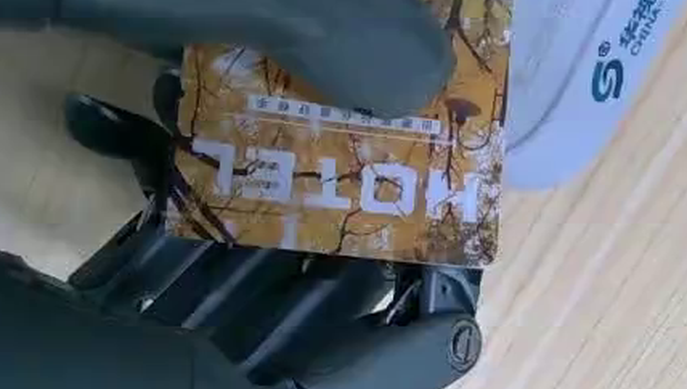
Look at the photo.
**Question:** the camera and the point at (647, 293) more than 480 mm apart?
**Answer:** No.

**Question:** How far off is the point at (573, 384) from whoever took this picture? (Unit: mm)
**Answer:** 208 mm.

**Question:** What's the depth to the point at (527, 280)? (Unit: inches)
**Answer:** Estimated at 7.4 in.

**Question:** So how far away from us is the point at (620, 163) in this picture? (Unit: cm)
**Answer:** 17.8 cm from the camera.

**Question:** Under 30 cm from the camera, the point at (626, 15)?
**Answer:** Yes.

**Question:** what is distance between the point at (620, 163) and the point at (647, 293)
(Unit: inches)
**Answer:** About 1.8 in, straight-line.

